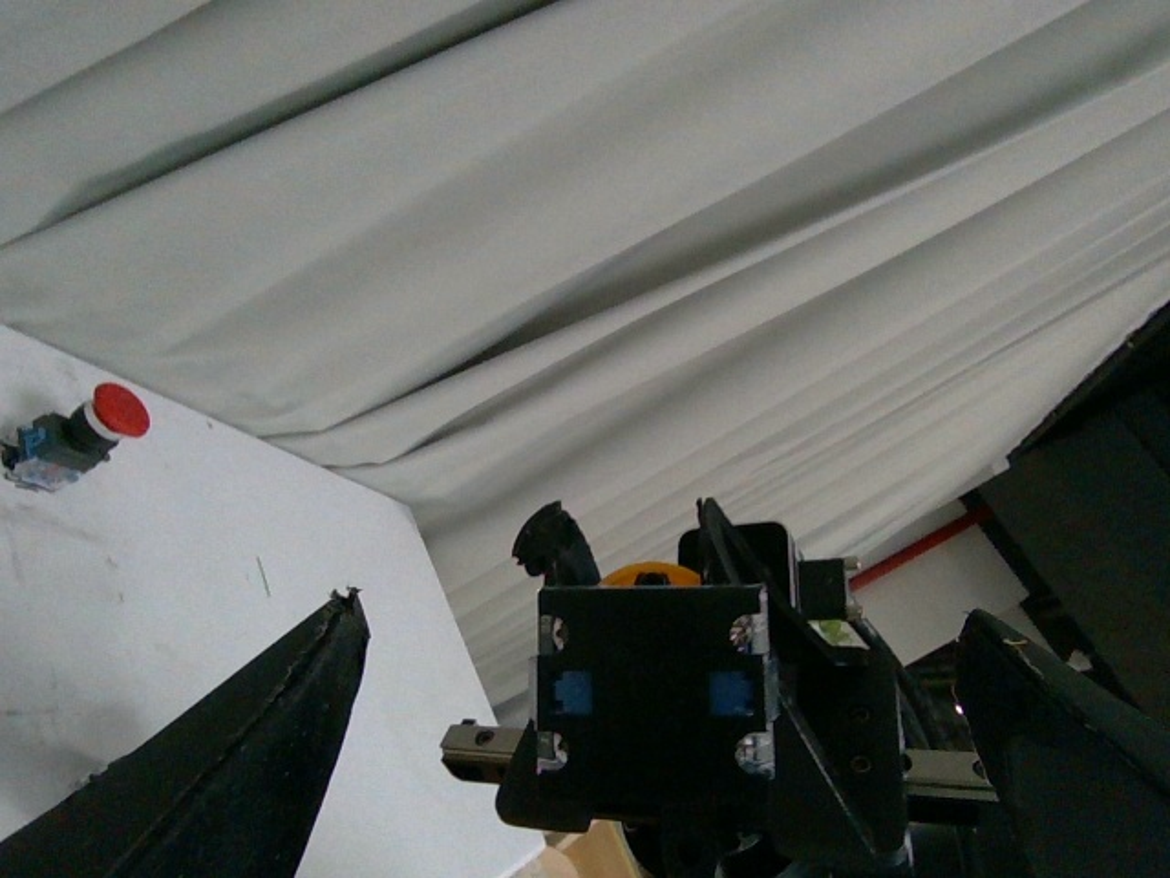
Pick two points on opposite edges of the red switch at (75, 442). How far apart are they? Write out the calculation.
Physical span ~ 3.5 cm
Opposite edges: (62, 416), (90, 469)
Span in the image = sqrt((90 - 62)**2 + (469 - 416)**2) = 60 px
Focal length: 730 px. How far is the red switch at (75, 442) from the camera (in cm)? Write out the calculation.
Distance = focal length * physical span / span in the image = 730 * 3.5 / 60 = 42.6 cm
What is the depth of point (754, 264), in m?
0.774
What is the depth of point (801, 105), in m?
0.580
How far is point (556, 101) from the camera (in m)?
0.476
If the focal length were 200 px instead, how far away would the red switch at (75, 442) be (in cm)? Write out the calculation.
Distance = focal length * physical span / span in the image = 200 * 3.5 / 60 = 11.7 cm
